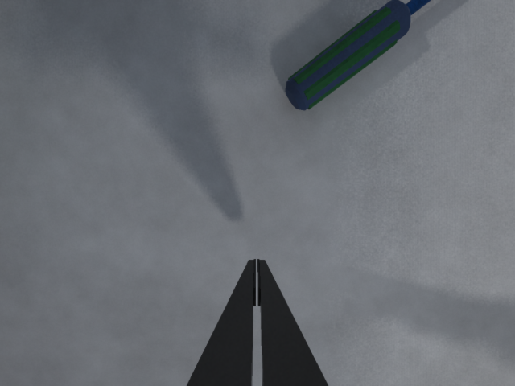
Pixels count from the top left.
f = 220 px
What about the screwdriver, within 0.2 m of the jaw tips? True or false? True
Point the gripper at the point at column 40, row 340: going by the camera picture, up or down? Down
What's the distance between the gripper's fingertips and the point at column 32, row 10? 0.20 m
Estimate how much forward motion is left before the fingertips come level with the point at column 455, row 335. 0.02 m
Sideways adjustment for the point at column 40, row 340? 0.17 m to the left
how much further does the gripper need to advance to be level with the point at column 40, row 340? 0.02 m
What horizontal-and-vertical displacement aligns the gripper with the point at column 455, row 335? 0.16 m to the right, then 0.08 m down
